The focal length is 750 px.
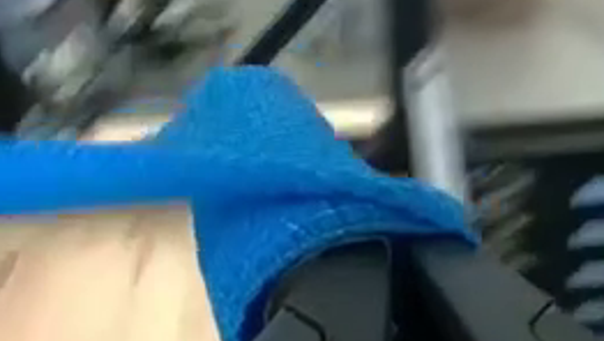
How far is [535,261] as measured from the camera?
0.684 metres

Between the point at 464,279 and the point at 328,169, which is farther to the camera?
the point at 328,169

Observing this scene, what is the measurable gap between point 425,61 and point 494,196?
0.145 meters

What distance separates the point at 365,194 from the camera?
0.101 meters

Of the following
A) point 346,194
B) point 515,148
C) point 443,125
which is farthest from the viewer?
point 515,148

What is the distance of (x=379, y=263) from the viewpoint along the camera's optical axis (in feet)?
0.284

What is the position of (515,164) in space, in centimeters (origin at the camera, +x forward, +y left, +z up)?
(65.0, -18.7, 0.6)

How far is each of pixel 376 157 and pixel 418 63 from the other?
0.303 ft

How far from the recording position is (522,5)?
4.056 m

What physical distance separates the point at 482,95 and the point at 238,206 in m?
2.943

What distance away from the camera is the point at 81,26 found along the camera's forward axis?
261.6cm

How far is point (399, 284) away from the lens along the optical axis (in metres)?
0.089

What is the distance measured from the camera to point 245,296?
3.72 inches

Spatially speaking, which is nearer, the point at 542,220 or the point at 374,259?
the point at 374,259

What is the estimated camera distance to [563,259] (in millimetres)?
682

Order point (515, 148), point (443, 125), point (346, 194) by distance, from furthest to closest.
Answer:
point (515, 148) > point (443, 125) > point (346, 194)

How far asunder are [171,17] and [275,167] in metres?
3.535

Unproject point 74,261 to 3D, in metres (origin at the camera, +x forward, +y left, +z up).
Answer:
(0.576, 0.172, -0.068)

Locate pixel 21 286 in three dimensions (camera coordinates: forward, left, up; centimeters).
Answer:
(55.2, 20.2, -8.3)

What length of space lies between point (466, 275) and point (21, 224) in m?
0.609

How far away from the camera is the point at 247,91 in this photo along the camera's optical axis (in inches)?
6.11

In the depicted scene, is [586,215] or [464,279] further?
[586,215]
